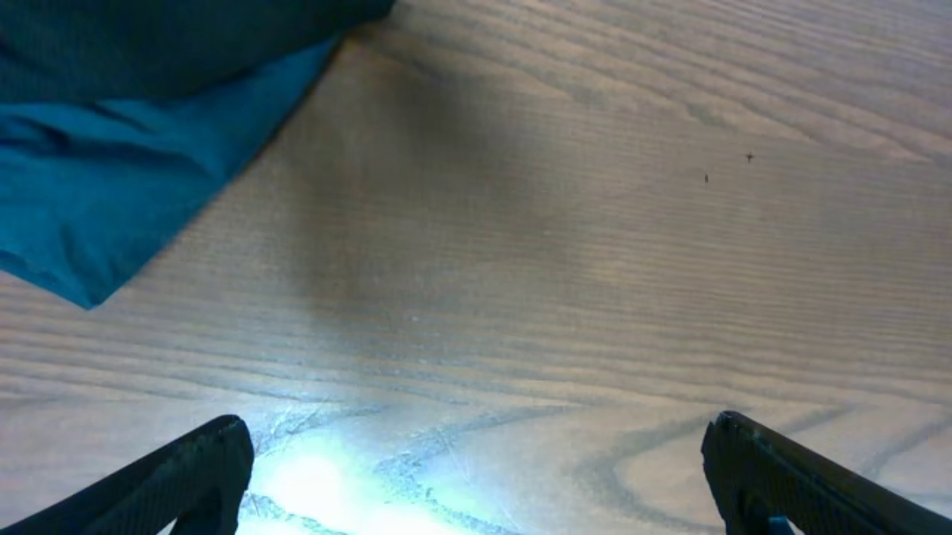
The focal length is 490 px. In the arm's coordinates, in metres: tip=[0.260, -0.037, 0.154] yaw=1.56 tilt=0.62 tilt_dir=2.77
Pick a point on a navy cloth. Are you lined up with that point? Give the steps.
Navy cloth: at (116, 165)
Where the gripper would land, going straight down: (399, 367)
Error right in the image ≈ -0.118 m
Error up in the image ≈ 0.083 m
Image right, in the arm's axes = (cos(yaw), sin(yaw)) = (cos(1.56), sin(1.56)) = (0.011, 1.000)
Image up, in the arm's axes = (-sin(yaw), cos(yaw)) = (-1.000, 0.011)
Move = error right × image right + error up × image up = -0.118 × (0.011, 1.000) + 0.083 × (-1.000, 0.011) = (-0.084, -0.117) m
Target = tip + move = (0.260, -0.037) + (-0.084, -0.117) = (0.176, -0.154) m
Length of the move = √((-0.084)² + (-0.117)²) = 0.144 m
Lined up (within 0.02 m)? 0.144 ≥ 0.02, so no
